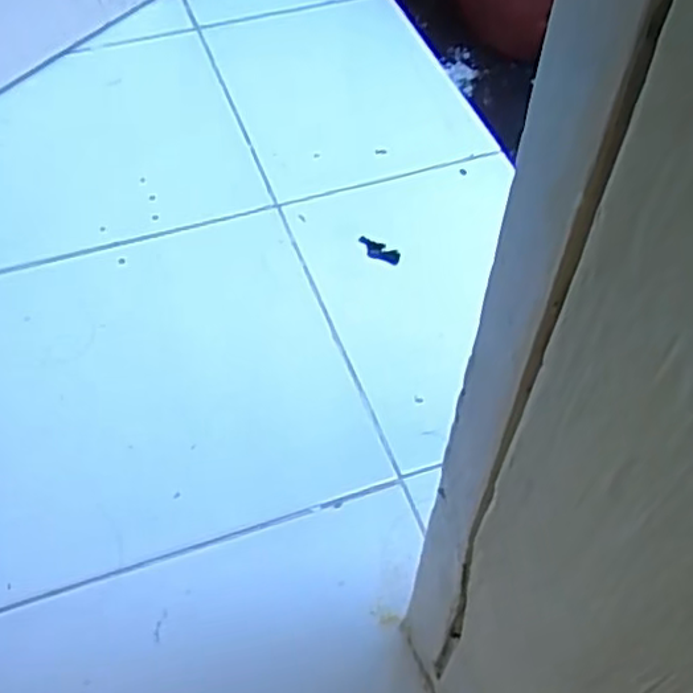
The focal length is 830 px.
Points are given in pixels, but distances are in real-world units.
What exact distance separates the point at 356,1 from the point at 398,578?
0.683 m

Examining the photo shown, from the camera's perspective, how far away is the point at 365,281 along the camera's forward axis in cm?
72.4

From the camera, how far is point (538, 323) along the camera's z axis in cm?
24.3

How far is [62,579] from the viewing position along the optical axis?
0.552 meters

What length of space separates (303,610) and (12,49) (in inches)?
25.37

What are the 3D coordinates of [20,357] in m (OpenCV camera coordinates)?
(-0.259, 0.009, 0.658)

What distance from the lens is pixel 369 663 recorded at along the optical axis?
20.55 inches

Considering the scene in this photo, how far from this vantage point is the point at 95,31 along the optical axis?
89.2cm

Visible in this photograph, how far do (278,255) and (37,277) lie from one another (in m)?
0.203

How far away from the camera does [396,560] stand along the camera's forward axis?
1.863ft

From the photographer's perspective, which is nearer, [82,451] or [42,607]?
[42,607]

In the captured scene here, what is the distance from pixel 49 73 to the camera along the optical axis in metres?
0.863

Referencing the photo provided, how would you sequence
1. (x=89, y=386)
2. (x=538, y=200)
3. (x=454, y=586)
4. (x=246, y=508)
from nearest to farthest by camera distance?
(x=538, y=200)
(x=454, y=586)
(x=246, y=508)
(x=89, y=386)

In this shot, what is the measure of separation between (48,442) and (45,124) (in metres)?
0.414

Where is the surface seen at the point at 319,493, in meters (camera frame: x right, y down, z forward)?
(-0.019, 0.105, 0.589)

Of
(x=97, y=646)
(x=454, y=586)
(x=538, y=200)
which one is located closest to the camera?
(x=538, y=200)

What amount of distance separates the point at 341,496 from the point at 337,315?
0.579 ft

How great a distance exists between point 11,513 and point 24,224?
41.4cm

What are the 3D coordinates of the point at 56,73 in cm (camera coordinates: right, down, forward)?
(-30.1, -28.3, 86.3)

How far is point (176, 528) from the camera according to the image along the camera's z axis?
57.4 centimetres

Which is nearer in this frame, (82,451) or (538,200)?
(538,200)

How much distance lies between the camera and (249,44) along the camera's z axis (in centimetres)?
93.1

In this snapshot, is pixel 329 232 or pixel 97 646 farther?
pixel 329 232
